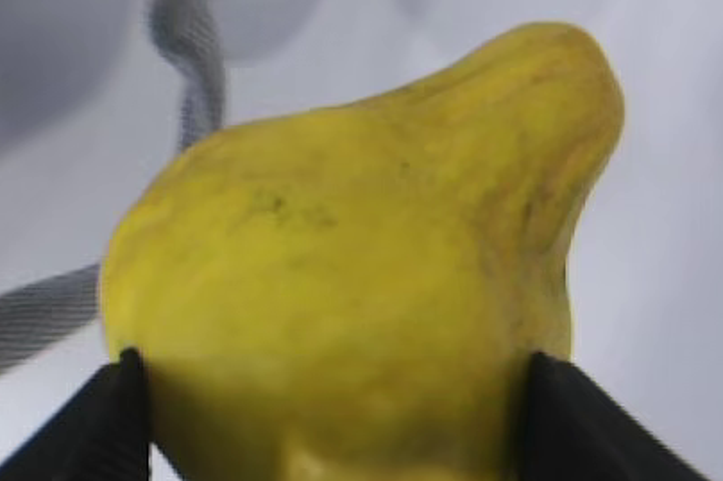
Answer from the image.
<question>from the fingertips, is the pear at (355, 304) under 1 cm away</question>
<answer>Nope</answer>
